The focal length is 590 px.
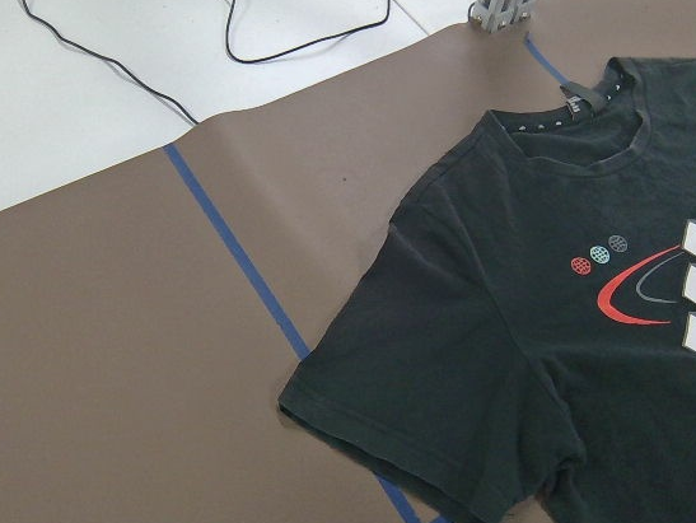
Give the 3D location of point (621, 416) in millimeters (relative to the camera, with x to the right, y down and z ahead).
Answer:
(210, 119, 445)

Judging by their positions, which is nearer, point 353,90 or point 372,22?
point 353,90

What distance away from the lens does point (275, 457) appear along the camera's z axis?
42.0cm

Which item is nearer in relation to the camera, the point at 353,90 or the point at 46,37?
the point at 353,90

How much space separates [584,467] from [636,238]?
22.3cm

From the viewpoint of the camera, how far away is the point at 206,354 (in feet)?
1.498

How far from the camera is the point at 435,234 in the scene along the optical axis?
0.518 m

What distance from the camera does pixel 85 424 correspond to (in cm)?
42.5

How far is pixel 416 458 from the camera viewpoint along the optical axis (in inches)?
16.64

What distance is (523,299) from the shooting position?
49.4 centimetres

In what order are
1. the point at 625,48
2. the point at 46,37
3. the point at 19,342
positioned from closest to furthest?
the point at 19,342, the point at 625,48, the point at 46,37

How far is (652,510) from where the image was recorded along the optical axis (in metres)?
0.412

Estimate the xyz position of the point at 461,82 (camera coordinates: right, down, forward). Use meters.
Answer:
(0.119, -0.188, 0.625)

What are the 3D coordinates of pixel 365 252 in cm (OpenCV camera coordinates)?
(1.6, -0.8, 51.3)

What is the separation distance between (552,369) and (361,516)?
0.609ft

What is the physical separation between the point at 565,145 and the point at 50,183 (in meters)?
0.542

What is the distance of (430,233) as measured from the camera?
519 mm

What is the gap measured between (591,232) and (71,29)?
68.2 centimetres

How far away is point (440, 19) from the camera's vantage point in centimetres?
83.8

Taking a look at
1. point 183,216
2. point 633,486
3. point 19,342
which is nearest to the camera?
point 633,486

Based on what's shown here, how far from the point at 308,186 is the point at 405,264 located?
0.386 ft

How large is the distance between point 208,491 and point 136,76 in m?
0.538
